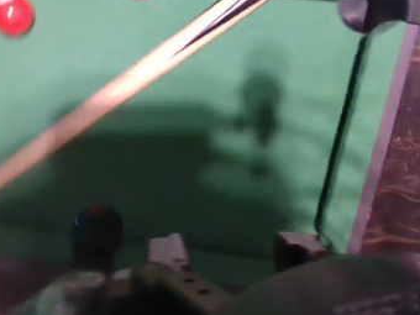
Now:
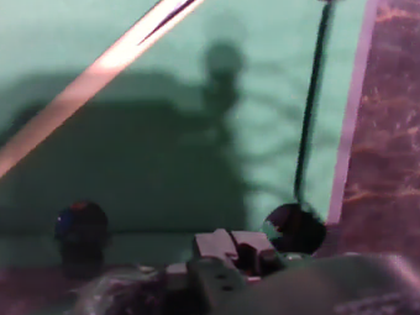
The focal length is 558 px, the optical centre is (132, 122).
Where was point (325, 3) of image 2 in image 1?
[362, 35]
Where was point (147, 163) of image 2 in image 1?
[168, 177]
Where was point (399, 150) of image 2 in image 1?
out of view
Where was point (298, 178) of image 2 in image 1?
[319, 211]
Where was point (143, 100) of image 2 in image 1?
[171, 114]
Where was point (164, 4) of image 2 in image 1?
[200, 20]
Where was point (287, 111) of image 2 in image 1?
[315, 140]
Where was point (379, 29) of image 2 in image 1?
[416, 69]
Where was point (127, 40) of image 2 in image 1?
[160, 52]
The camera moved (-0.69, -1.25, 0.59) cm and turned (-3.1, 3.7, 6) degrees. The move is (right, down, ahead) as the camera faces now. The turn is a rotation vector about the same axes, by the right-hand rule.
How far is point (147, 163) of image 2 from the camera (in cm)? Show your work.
In image 1: (168, 177)
Lens distortion: small
Corrected for the turn = (168, 177) rotated by (3.1, -3.7, -6) degrees = (136, 144)
Disparity in y = 144 - 163 = -19 px
Pixels from centre = 144 - 122 = 22 px
Depth = (focal length * move down - pixels from centre * move ahead) / disparity = (558 * (-1.25) - 22 * 0.59) / (-19) = (-697.5 - 12.98) / (-19) = -710.48 / (-19) = 37.4 cm
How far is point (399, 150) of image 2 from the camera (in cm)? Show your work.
In image 1: out of view, so can't triangulate
Depth: about 45.6 cm
